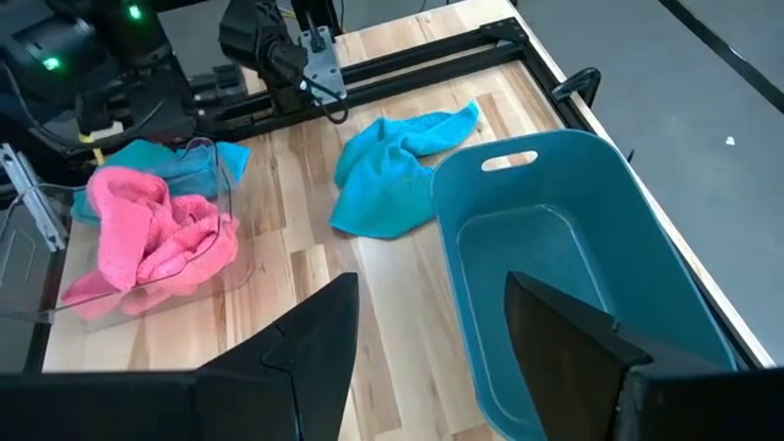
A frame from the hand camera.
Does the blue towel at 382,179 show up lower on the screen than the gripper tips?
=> nope
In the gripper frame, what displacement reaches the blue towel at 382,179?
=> left by 3.2 cm, down by 7.0 cm, forward by 38.8 cm
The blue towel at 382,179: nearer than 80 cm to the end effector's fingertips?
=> yep
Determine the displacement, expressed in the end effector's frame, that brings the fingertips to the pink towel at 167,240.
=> left by 27.0 cm, down by 11.9 cm, forward by 30.9 cm
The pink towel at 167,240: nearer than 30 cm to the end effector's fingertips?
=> nope
